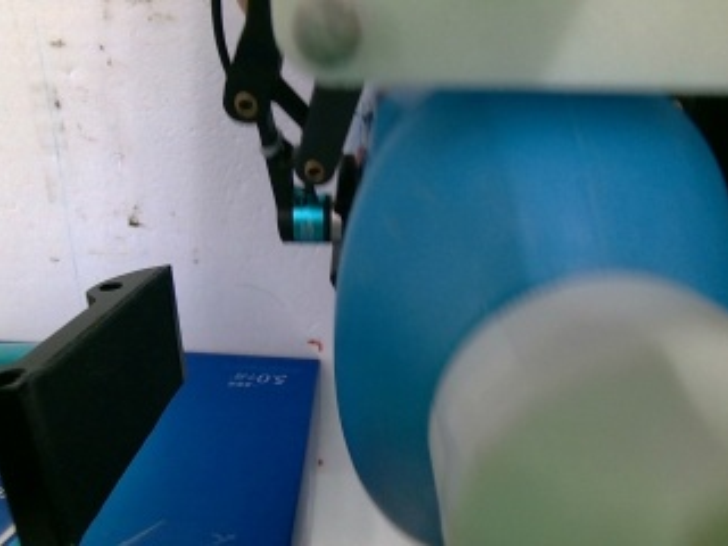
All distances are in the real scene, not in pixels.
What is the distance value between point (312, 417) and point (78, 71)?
0.232 metres

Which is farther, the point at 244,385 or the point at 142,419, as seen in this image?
the point at 244,385

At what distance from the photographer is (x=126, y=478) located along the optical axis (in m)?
0.218

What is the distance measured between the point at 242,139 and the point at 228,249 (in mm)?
66

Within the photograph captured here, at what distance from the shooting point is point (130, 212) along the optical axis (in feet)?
0.964

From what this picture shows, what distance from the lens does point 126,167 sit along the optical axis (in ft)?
0.937

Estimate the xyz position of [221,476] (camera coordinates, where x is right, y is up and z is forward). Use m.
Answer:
(-0.064, -0.092, 0.222)

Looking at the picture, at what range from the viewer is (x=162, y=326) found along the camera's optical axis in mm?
114

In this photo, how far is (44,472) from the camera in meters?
0.075

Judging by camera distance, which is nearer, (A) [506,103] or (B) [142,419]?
(A) [506,103]

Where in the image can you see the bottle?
[526, 262]

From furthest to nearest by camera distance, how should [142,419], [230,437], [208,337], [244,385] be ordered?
[208,337] > [244,385] > [230,437] > [142,419]

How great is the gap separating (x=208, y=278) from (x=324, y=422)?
12.7 cm

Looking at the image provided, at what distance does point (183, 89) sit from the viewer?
27.3cm

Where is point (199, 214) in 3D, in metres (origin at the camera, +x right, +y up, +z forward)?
(-0.099, 0.035, 0.295)

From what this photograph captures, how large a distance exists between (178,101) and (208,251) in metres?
0.088

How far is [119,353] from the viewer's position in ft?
0.315

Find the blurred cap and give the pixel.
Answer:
[640,419]

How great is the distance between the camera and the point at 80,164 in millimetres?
285
